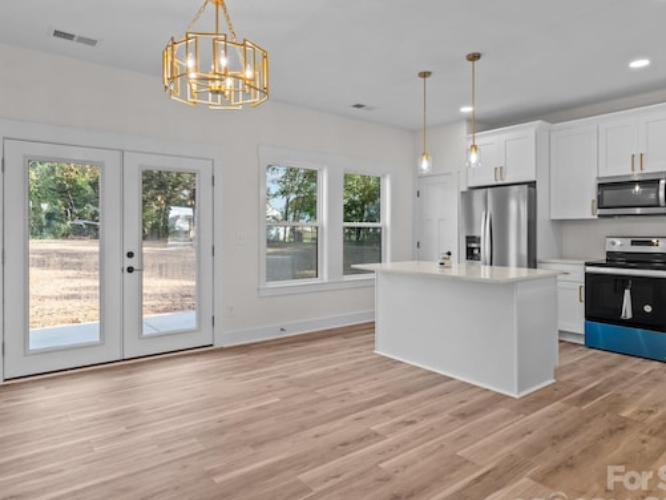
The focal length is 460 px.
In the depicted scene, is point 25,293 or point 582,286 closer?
point 25,293

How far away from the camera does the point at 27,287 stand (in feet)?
12.5

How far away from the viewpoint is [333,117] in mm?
6022

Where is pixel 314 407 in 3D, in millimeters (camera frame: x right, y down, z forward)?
(-133, 1116, 3257)

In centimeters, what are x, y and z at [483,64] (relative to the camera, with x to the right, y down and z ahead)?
(136, -168, 429)

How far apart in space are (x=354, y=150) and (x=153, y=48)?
3035 millimetres

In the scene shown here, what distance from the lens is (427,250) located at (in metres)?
6.90

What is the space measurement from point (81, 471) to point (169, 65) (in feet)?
6.96

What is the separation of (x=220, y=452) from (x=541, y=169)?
475cm

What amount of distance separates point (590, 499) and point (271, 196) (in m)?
4.32

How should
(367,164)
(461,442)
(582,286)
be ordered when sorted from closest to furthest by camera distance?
(461,442) < (582,286) < (367,164)

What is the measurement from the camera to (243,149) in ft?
16.9

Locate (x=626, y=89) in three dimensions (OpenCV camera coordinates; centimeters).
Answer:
(310, -169, 503)

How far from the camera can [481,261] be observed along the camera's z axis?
5.84m

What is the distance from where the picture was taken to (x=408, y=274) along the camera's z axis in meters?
4.22

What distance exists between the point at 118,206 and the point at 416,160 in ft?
14.2

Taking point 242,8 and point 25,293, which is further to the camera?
point 25,293

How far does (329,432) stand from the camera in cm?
285

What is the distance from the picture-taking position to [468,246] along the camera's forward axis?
6.05 m

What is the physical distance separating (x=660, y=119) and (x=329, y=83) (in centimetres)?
331

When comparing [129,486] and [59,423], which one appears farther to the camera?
[59,423]

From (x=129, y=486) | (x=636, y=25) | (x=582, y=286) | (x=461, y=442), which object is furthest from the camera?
(x=582, y=286)

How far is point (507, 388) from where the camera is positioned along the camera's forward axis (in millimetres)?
3538
